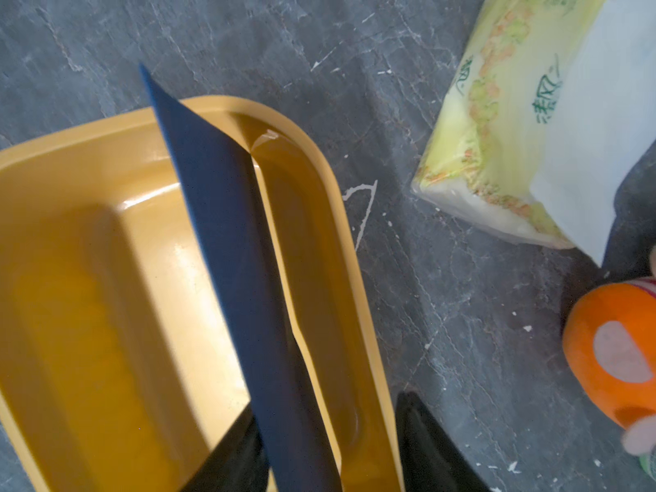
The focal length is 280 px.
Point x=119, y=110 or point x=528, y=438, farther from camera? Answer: Point x=528, y=438
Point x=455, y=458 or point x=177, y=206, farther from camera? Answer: Point x=177, y=206
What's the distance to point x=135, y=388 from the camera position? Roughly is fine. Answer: Roughly 18 centimetres
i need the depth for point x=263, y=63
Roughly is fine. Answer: Roughly 17 centimetres
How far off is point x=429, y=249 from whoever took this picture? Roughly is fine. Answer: Roughly 19 centimetres
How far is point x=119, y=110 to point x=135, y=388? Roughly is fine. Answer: Roughly 16 centimetres
